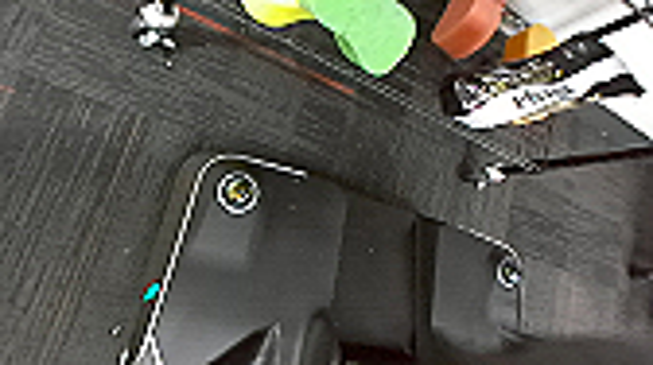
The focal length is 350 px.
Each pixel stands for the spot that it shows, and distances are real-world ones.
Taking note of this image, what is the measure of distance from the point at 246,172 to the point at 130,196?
1.017 feet

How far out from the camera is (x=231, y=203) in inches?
18.09

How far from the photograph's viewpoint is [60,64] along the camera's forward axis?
2.039 feet

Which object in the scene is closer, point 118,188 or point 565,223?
point 118,188

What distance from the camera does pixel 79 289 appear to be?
608 millimetres

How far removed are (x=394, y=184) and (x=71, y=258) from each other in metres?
0.720

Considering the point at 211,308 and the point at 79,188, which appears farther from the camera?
the point at 79,188

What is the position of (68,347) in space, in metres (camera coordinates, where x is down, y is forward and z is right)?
(0.268, 0.595, -0.437)

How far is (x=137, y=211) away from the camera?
25.89 inches

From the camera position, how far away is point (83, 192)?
621 mm

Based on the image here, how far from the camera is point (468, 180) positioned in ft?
3.307

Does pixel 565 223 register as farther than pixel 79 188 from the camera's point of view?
Yes

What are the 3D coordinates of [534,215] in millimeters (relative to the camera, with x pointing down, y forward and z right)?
(78, 1163, 713)

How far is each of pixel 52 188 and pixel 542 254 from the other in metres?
1.353

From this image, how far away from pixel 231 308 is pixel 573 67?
618 millimetres

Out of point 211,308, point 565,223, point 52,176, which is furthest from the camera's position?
point 565,223

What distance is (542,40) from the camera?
0.803m

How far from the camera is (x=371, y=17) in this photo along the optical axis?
538 mm

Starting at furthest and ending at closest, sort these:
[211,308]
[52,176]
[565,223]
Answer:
1. [565,223]
2. [52,176]
3. [211,308]

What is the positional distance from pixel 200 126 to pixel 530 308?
1.135 meters

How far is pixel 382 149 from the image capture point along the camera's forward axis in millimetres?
918

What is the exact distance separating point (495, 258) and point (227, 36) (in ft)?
2.377

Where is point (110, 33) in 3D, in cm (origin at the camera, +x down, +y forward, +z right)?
(-30.4, 66.0, -40.2)
